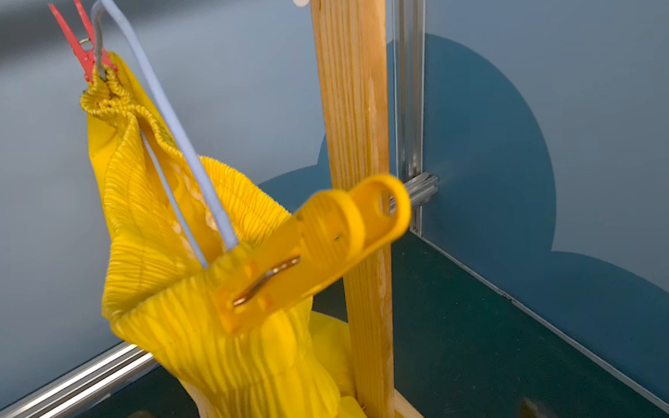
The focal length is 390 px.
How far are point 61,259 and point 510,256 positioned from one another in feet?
1.944

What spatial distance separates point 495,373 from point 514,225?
7.62 inches

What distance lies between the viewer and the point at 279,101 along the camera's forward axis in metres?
0.489

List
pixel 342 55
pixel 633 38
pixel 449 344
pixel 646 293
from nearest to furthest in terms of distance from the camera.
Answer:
pixel 342 55 → pixel 633 38 → pixel 646 293 → pixel 449 344

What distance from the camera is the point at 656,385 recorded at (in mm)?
469

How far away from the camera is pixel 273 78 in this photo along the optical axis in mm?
469

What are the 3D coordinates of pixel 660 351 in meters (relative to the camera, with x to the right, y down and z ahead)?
(0.376, 0.152, 0.450)

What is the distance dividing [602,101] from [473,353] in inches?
12.49

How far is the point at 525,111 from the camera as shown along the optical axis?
0.470 metres

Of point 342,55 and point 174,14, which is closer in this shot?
point 342,55

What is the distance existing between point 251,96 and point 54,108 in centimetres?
19.7

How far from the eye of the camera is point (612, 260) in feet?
1.490

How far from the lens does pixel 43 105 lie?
35.3 cm

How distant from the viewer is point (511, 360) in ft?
1.631

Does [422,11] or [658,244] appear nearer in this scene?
[658,244]

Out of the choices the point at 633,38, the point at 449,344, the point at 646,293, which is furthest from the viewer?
the point at 449,344

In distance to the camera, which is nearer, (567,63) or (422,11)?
(567,63)

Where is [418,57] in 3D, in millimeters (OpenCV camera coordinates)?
(126, -213, 575)

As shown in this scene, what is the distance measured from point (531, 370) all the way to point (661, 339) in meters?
0.143

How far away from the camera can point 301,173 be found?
56.0 centimetres

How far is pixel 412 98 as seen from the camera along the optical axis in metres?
0.611

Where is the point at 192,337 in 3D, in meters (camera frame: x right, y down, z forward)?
(-0.040, 0.034, 0.110)

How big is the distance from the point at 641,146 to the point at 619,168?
3.2cm
